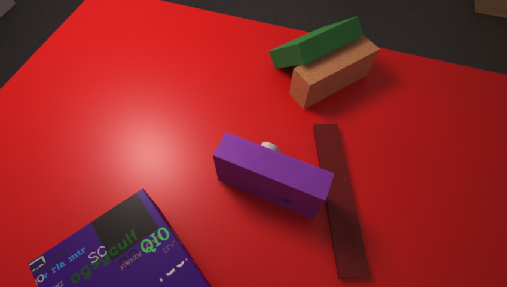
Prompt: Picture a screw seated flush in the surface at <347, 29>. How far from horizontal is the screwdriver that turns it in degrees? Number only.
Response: 45

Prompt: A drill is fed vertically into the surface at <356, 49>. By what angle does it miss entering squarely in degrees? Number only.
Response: 0

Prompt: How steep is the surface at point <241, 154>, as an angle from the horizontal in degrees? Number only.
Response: 0

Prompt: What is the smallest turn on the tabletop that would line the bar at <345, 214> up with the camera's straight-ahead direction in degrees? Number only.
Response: 4

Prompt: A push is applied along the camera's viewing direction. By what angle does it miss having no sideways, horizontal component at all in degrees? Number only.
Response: 30

